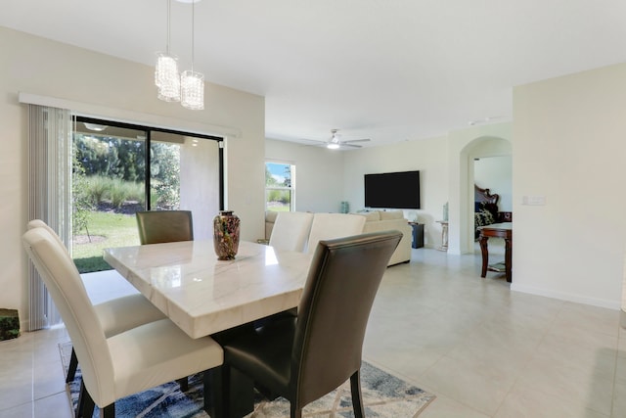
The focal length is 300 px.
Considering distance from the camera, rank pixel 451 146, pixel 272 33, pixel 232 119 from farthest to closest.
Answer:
pixel 451 146
pixel 232 119
pixel 272 33

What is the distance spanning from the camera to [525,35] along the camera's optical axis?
8.21 ft

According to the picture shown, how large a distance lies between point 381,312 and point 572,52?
118 inches

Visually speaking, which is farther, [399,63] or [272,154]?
[272,154]

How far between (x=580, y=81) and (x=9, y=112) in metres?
5.41

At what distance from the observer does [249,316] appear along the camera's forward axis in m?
1.04

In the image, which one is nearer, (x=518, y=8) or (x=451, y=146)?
(x=518, y=8)

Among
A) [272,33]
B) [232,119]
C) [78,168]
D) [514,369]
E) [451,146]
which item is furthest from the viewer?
[451,146]

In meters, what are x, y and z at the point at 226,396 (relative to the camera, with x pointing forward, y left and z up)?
(1.30, 0.37, -0.81)

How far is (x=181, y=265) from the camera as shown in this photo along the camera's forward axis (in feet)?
5.26

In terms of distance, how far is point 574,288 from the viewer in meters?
3.28

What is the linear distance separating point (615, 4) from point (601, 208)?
195cm

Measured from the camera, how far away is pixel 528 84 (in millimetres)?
3518

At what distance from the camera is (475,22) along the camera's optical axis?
7.61 feet

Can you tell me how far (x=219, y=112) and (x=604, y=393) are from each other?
4114 mm

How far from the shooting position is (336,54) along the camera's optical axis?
2852 mm

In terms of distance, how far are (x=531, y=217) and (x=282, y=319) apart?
3400 millimetres

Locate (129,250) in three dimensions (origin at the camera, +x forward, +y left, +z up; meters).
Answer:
(2.12, 1.29, -0.29)

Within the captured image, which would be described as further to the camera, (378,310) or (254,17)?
(378,310)

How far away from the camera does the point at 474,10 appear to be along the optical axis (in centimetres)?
217

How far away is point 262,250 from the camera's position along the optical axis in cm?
212

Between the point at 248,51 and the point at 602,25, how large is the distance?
289 centimetres

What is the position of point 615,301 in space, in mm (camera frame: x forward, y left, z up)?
(3055, -3074, -934)
